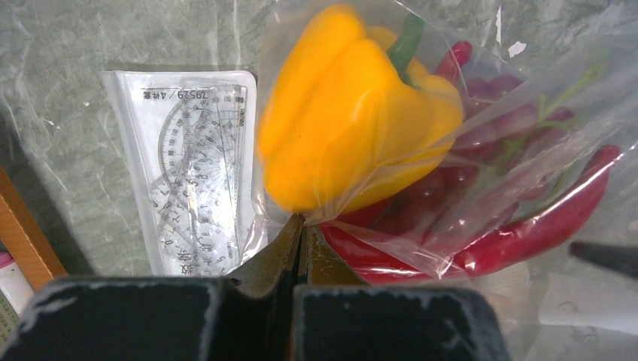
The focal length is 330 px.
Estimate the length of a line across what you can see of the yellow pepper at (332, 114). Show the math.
Actual size ≈ 7.4 cm
Edges: (256, 151), (425, 69)
Size in the image = √((425 − 256)² + (151 − 69)²) = 188 px
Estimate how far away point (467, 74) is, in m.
0.17
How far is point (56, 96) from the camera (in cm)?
18.3
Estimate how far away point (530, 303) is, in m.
0.23
